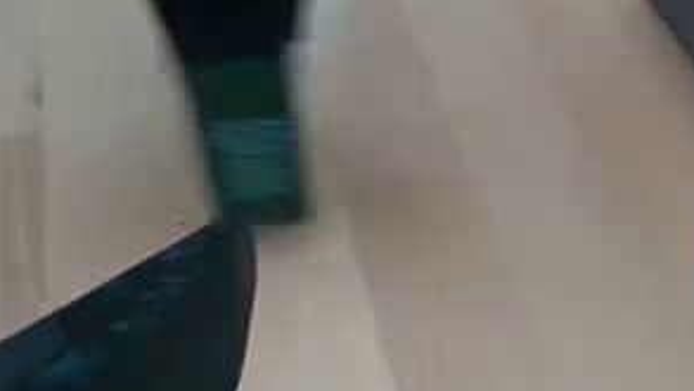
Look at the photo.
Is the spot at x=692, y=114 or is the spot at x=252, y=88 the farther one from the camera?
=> The spot at x=692, y=114.
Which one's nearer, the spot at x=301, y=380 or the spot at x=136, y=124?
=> The spot at x=301, y=380.
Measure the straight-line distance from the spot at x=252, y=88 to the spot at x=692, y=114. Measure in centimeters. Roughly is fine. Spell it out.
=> Nineteen centimetres.
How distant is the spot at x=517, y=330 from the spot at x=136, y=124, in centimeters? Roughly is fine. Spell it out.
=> Fifteen centimetres.
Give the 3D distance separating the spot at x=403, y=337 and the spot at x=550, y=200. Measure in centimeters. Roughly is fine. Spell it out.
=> Seven centimetres.
